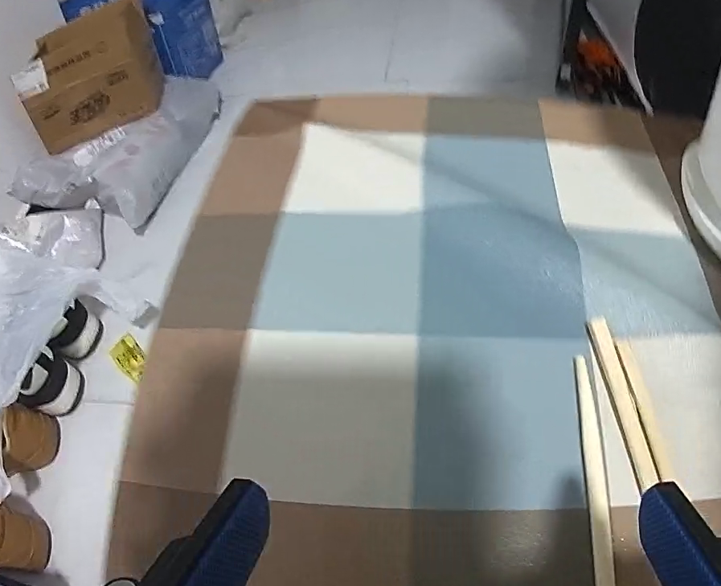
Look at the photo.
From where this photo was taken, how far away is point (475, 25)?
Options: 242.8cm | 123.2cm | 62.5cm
123.2cm
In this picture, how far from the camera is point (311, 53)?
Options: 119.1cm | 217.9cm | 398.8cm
119.1cm
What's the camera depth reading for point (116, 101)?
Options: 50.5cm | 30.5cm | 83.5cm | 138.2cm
83.5cm
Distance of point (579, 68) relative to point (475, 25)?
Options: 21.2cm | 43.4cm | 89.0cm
43.4cm
